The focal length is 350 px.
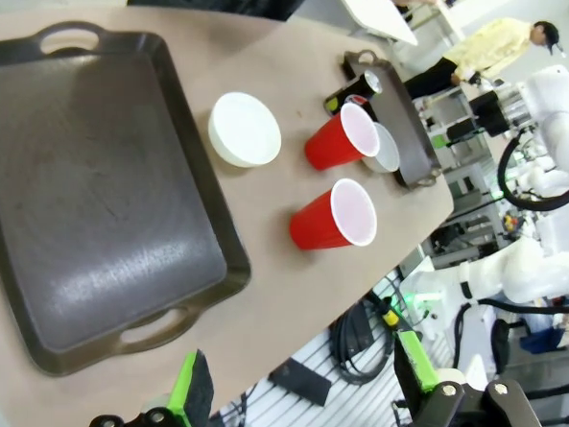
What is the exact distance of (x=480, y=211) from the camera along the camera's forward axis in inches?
117.03

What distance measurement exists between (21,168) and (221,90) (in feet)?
1.19

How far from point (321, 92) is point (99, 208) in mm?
614

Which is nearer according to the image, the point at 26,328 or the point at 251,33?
the point at 26,328

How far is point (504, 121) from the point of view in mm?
587

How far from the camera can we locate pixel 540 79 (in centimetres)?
51.4

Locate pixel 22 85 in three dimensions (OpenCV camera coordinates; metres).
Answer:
(-0.312, -0.154, 0.312)

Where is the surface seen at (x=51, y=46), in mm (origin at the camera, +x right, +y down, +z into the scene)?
(-306, -222, 349)

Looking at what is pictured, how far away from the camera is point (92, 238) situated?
13.79 inches

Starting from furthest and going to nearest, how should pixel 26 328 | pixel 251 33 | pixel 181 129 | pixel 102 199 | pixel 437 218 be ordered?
pixel 437 218 > pixel 251 33 > pixel 181 129 > pixel 102 199 > pixel 26 328

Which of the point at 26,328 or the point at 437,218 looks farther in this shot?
the point at 437,218

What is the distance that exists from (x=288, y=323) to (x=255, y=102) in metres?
0.35

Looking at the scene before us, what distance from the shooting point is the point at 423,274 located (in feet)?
3.61

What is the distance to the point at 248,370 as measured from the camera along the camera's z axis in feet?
1.49

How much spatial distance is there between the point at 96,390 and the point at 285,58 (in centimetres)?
75.2

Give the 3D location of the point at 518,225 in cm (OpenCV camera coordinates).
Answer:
(217.4, 9.9, 272.8)

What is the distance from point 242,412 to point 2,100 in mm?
621

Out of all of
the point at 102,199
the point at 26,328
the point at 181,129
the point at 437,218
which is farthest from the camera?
the point at 437,218

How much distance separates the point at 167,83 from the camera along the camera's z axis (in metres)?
0.47

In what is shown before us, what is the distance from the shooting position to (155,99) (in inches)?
18.19

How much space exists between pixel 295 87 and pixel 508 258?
79.5cm

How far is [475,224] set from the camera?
10.146ft
